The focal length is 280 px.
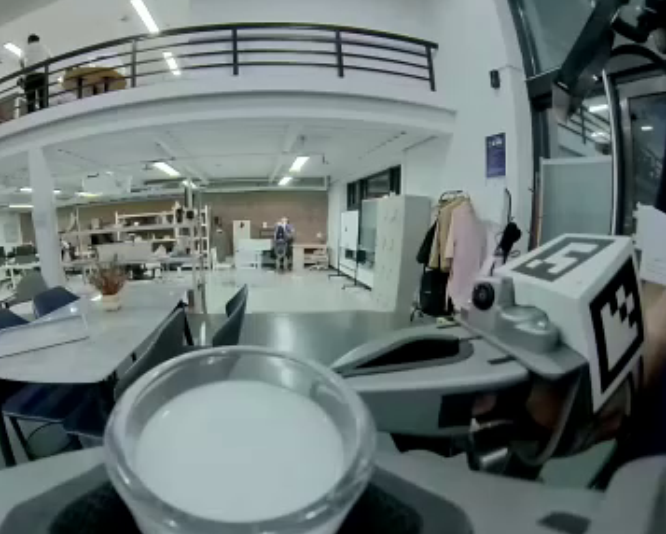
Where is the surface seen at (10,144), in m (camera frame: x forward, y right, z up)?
(2.068, -4.011, 1.924)

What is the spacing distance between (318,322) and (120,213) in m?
4.703

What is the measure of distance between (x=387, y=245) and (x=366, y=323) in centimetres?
145.6

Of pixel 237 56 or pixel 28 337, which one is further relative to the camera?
pixel 237 56

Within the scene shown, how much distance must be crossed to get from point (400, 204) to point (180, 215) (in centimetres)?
309.0

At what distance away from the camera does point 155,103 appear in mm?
2672

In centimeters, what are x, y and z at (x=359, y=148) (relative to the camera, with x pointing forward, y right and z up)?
(549.0, 56.3, 225.0)

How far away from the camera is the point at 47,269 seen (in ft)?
8.101

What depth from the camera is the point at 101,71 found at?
259.7 centimetres

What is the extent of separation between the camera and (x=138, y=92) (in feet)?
8.290

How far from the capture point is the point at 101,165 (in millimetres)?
4258

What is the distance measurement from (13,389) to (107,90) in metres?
4.107

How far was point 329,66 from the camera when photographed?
11.080 feet

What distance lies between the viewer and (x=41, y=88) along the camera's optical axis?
2241 mm

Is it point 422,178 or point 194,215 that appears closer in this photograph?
point 194,215

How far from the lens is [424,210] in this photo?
4.339 m

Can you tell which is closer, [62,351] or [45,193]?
[62,351]
